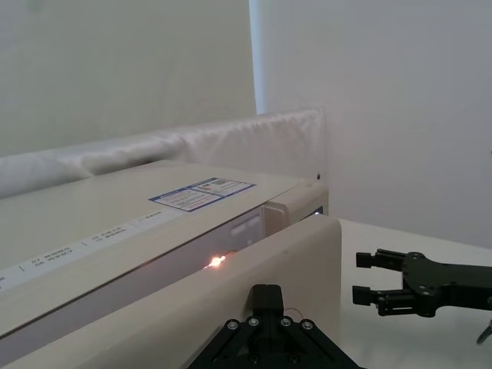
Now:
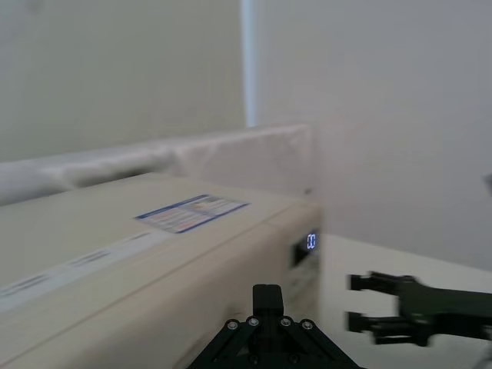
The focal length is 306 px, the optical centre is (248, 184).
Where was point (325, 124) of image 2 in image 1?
[335, 108]
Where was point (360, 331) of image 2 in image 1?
[367, 304]
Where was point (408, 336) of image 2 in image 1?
[413, 307]
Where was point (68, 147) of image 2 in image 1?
[84, 138]
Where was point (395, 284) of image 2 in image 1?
[401, 261]
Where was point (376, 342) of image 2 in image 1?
[382, 314]
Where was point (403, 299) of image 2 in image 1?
[407, 273]
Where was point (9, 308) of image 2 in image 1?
[41, 274]
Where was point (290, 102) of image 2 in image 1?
[299, 88]
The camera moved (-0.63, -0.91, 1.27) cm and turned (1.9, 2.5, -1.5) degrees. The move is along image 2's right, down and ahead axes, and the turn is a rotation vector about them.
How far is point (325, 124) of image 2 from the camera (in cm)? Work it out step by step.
In image 1: (335, 108)
Lens distortion: small
Corrected for the turn = (335, 108) rotated by (-1.9, -2.5, 1.5) degrees = (322, 122)
Shift in x = 322 - 325 = -3 px, too small to triangulate
Depth ≈ 86.1 cm
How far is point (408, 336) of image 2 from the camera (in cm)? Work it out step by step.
In image 1: (413, 307)
Lens distortion: small
Corrected for the turn = (413, 307) rotated by (-1.9, -2.5, 1.5) degrees = (395, 320)
Shift in y = 320 - 336 = -16 px
Pixels from centre = 320 - 184 = 136 px
Depth = (focal length × move down - pixels from centre × move ahead) / shift = (306 × (-0.91) - 136 × 1.27) / (-16) = (-278.46 - 172.72) / (-16) = -451.18 / (-16) = 28.2 cm
